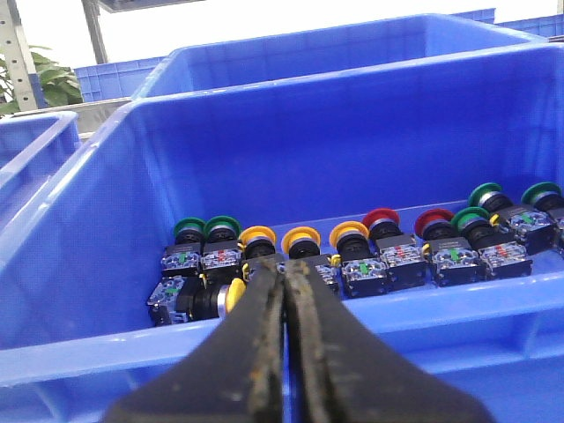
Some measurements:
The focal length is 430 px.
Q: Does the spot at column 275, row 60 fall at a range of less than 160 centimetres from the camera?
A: yes
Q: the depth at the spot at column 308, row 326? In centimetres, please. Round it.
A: I'd say 8 centimetres.
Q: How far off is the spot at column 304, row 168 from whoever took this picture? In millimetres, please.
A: That's 452 millimetres.
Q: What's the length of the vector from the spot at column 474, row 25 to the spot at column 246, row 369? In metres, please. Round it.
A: About 0.61 metres, straight-line.
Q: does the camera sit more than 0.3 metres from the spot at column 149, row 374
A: no
